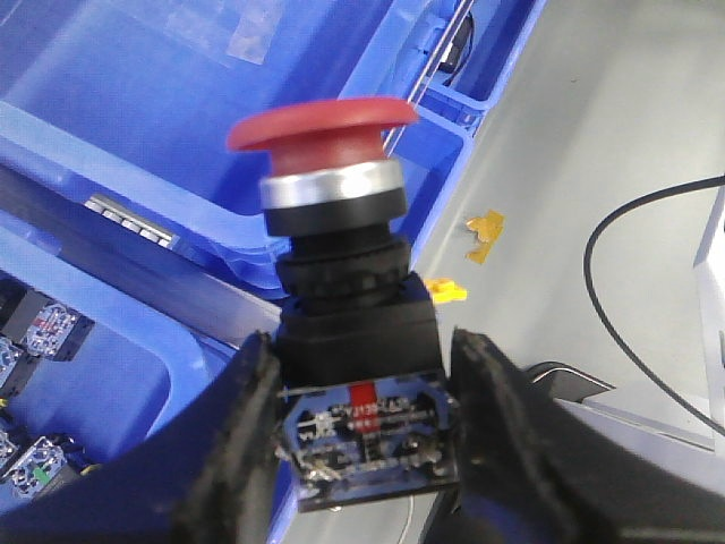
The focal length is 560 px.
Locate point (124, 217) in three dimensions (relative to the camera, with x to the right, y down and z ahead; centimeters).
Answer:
(-16.9, -2.2, 39.7)

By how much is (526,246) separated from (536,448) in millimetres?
1123

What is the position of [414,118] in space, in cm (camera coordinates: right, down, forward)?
(1.0, -2.6, 11.0)

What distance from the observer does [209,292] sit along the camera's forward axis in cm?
38.8

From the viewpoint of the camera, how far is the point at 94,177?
255 mm

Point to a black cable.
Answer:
(619,339)

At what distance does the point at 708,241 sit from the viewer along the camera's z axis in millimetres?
427

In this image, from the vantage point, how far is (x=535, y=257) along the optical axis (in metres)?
1.141

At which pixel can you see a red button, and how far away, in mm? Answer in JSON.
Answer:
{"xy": [326, 124], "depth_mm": 98}

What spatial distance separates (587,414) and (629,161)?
559 millimetres

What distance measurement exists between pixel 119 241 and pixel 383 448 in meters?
0.339

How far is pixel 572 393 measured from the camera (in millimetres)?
1056

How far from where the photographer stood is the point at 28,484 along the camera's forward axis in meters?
0.335

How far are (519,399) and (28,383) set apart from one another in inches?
15.03

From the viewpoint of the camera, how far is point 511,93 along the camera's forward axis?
1256 mm

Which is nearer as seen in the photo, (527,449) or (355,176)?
(527,449)

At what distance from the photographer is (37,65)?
422 millimetres

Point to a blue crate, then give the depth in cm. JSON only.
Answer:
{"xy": [126, 170], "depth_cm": 25.6}

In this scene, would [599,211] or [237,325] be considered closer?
[237,325]

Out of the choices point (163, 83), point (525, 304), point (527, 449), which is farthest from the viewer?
point (525, 304)
